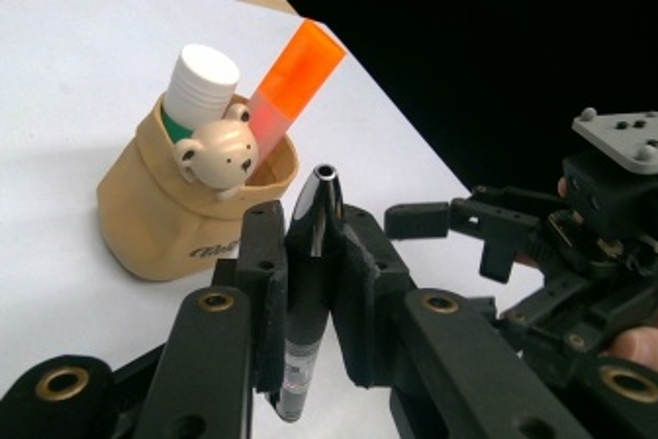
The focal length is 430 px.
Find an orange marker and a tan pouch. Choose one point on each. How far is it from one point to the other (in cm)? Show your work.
Orange marker: at (312, 53), depth ≈ 19.2 cm
Tan pouch: at (171, 228), depth ≈ 19.3 cm
Gap across the image ≈ 10.2 cm
Depth gap = 19.3 − 19.2 = 0.1 cm
Distance = √(gap across the image² + depth gap²) = √(10.2² + 0.1²) = 10.2 cm
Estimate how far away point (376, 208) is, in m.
0.39
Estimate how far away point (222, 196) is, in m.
0.18
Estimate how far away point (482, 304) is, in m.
0.21
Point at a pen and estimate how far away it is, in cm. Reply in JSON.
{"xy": [314, 238], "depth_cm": 9.2}
